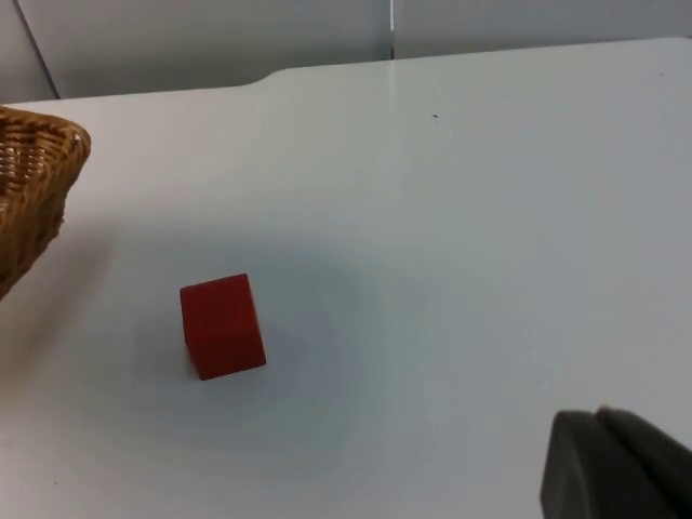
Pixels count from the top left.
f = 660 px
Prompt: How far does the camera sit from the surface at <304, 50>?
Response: 78 centimeters

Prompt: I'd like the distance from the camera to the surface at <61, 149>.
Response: 48 centimeters

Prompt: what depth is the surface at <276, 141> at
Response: 67 centimeters

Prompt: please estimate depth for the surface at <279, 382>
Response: 47 centimeters

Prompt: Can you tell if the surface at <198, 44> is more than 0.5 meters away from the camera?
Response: yes

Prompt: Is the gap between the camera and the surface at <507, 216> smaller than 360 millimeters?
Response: no

